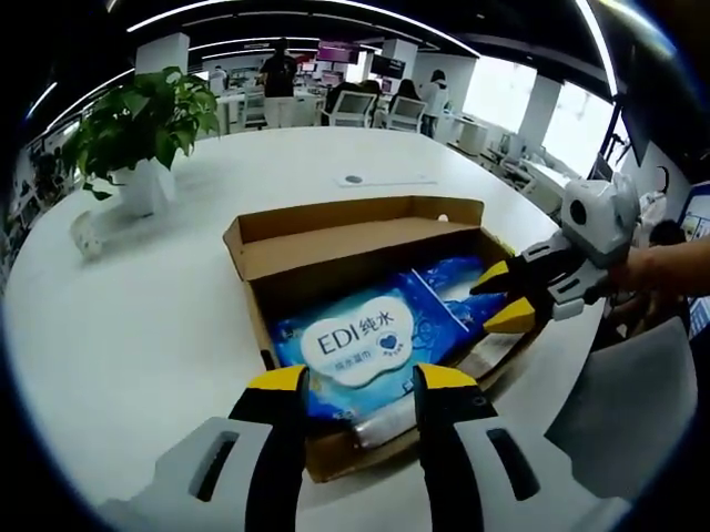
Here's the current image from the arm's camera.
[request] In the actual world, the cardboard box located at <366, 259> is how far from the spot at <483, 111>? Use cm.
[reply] 586.2 cm
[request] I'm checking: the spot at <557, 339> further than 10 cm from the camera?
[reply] yes
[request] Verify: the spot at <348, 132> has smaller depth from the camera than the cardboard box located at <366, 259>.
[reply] no
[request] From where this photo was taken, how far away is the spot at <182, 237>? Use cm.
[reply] 30.7 cm
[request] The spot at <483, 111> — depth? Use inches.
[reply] 158.4 in
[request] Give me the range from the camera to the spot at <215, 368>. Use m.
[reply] 0.188 m
